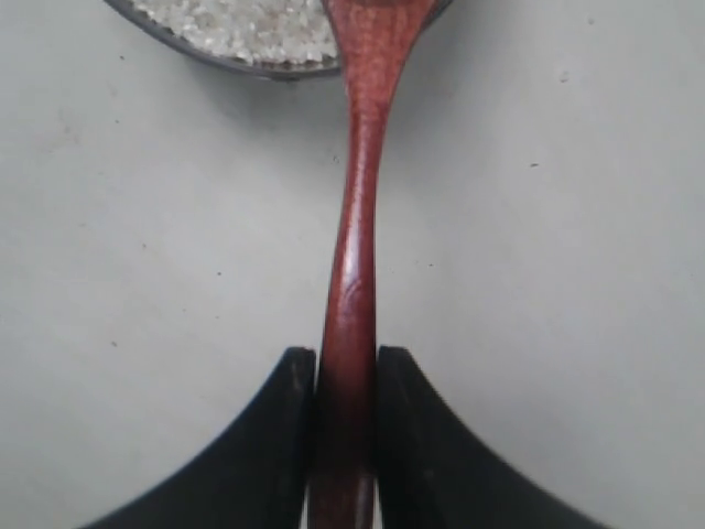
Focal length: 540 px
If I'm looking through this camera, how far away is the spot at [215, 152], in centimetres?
Roughly 23 cm
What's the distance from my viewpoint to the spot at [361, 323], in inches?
Roughly 4 in
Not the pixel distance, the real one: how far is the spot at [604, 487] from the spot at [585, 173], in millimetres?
Roughly 245 mm
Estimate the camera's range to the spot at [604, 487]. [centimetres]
Roughly 40 cm
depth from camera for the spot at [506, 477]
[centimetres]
Roughly 7 cm
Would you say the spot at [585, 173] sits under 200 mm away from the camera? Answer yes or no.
No
